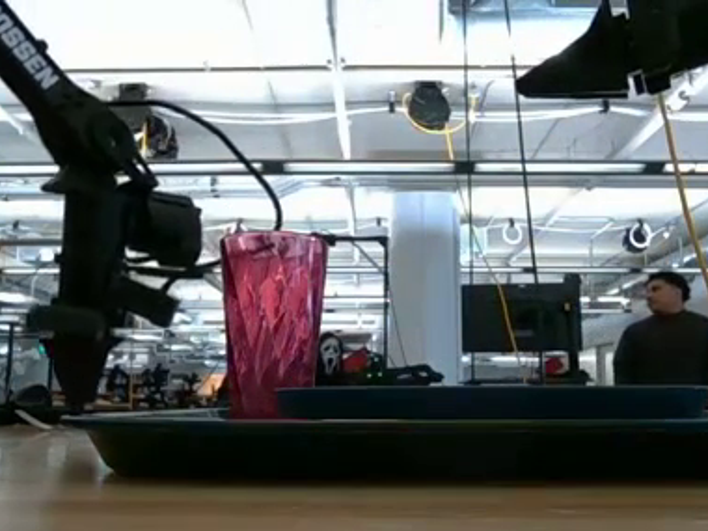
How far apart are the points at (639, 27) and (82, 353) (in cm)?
50.4
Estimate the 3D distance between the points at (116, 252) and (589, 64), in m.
0.44
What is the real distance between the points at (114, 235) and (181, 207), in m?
0.09
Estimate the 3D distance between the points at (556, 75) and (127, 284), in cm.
41.0
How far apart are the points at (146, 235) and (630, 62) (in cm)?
45.4
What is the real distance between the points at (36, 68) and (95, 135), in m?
0.07
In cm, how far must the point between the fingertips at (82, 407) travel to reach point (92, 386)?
2.7
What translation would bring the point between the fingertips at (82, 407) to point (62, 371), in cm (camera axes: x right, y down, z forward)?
-0.2, -3.7, -3.7
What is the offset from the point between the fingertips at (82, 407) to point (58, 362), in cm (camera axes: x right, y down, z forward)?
-0.3, -4.5, -4.0
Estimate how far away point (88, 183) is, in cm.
56.3
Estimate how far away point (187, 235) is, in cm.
63.0
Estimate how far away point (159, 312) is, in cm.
57.8
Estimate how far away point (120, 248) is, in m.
0.58
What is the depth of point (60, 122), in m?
0.55
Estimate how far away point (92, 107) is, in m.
0.56
